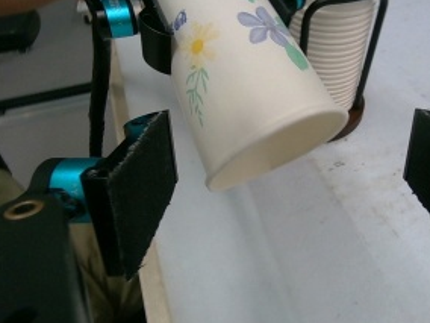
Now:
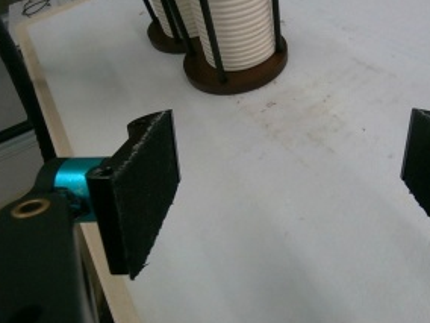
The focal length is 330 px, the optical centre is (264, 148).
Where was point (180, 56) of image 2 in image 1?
hidden
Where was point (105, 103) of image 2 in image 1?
[175, 119]
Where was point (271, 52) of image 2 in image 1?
[349, 106]
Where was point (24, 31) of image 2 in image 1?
hidden
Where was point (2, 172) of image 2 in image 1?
[46, 129]
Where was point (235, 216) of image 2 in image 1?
[288, 280]
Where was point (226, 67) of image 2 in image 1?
hidden
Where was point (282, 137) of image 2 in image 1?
[346, 204]
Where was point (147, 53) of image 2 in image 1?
hidden
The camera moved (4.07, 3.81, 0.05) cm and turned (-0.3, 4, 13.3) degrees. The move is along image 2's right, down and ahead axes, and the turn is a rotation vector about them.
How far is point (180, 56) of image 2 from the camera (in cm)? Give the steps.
Same point in image 1: hidden, so can't triangulate
Estimated depth ~ 36.6 cm
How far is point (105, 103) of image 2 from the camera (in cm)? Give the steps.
Same point in image 1: (175, 119)
Lens distortion: small
Without the rotation = (175, 119) rotated by (0.3, -4, -13.3) degrees = (145, 141)
Parallax in x = 145 - 105 = 40 px
Pixels from centre = 145 - 264 = -119 px
Depth = (focal length * move right - pixels from centre * move ahead) / parallax = (330 * 4.07 - (-119) * 0.05) / 40 = (1343.1 - (-5.95)) / 40 = 1349.05 / 40 = 33.7 cm
